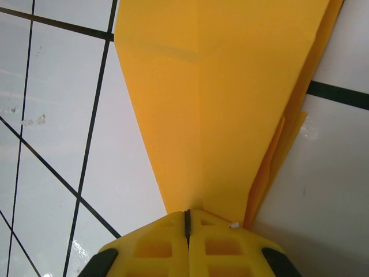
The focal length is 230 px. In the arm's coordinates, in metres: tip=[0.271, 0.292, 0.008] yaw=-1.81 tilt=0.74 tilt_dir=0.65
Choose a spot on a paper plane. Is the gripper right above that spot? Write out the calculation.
Paper plane: at (230, 104)
Going straight down, the gripper lands at: (193, 222)
Gap right in the image ≈ 0.019 m
Gap up in the image ≈ 0.047 m
Image right, in the arm's axes = (cos(yaw), sin(yaw)) = (cos(-1.81), sin(-1.81)) = (-0.237, -0.972)
Image up, in the arm's axes = (-sin(yaw), cos(yaw)) = (0.972, -0.237)
Move = gap right × image right + gap up × image up = 0.019 × (-0.237, -0.972) + 0.047 × (0.972, -0.237) = (0.041, -0.030) m
New position = tip + move = (0.271, 0.292) + (0.041, -0.030) = (0.312, 0.262) m
Distance to move = √(0.041² + (-0.030)²) = 0.051 m
Lined up (within 0.02 m)? 0.051 ≥ 0.02, so no
